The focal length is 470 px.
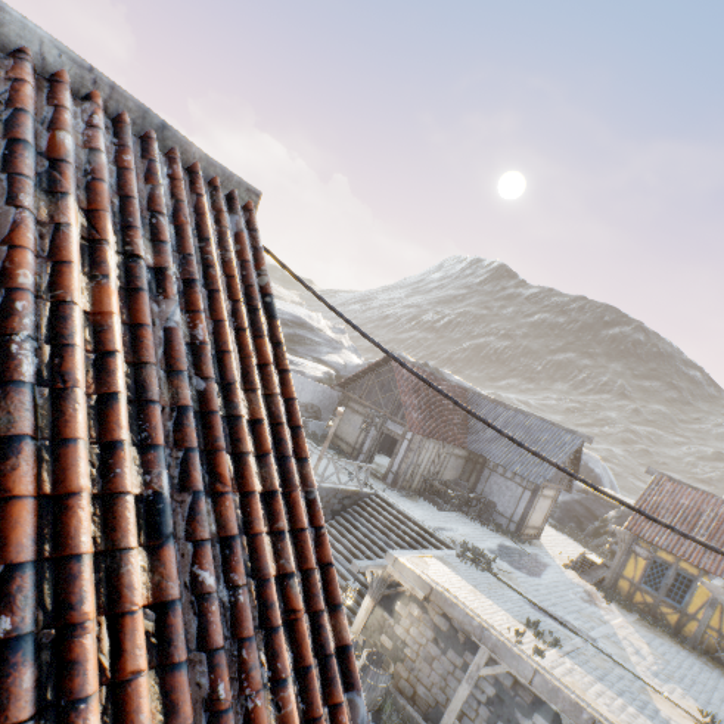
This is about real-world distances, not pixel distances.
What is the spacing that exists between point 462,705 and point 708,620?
12387 mm

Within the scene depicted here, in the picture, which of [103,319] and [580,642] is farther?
[580,642]

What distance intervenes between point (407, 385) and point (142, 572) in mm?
21711

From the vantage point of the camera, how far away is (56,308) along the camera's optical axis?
6.74ft

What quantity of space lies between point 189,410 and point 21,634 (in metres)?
1.14

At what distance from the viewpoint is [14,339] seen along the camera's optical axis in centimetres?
182

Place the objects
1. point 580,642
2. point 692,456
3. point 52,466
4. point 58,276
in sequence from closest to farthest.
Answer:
point 52,466 < point 58,276 < point 580,642 < point 692,456

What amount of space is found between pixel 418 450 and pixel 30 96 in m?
21.4

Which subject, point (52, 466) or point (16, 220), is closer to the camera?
point (52, 466)

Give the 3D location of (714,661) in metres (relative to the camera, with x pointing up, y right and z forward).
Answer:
(-11.31, 13.26, 17.58)

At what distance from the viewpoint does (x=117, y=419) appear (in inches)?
79.5

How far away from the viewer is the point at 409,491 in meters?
22.8

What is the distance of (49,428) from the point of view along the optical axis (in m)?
1.82

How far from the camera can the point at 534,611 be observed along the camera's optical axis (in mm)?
14822

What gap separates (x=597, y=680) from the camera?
469 inches

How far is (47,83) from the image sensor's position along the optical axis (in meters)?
2.64

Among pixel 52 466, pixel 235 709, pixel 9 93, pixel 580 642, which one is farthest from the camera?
pixel 580 642

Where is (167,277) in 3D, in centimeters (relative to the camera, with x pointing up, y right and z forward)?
(48, -111, 269)

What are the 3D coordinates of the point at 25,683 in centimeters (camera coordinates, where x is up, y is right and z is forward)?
(-97, -101, 138)

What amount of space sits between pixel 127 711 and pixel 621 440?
88.1m

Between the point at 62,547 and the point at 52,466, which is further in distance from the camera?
the point at 52,466

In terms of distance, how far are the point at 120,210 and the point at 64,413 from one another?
1347 mm

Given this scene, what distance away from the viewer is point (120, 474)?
6.31 ft
